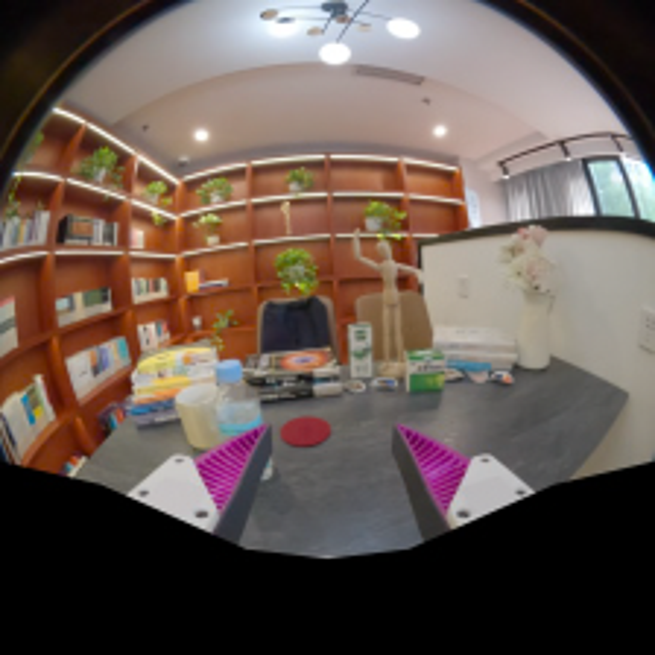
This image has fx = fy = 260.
Looking at this photo, what's the depth of the grey worktop at [498, 428]? Report lengths in cm.
Answer: 34 centimetres
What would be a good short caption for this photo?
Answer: Gripper over a cluttered desk
How far would I have to move to get from the red coaster at [305, 434] to pixel [366, 156] in a straight line? Report lengths in cm.
Answer: 272 centimetres
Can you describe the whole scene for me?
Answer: A two-fingered gripper with purple ribbed pads reaches over a dark grey desk holding books, small boxes and other items. Behind the desk are chairs and tall reddish-brown wooden shelves with books and green plants. A pale partition stands on the right, and lights hang from the white ceiling.
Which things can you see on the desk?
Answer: There are stacked books, a pale cup, a bottle with a blue cap, a round red mat, small boxes, a wooden mannequin and a white vase of pink flowers.
Work out how far the grey worktop at [498, 428] is from pixel [200, 238]. Report lengths in cm.
Answer: 283 centimetres
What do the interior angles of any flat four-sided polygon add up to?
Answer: They add up to 360 degrees.
Distance from camera to pixel [445, 197] minus distance to the red coaster at [305, 434]: what is it? Report lengths in cm.
Answer: 200 centimetres
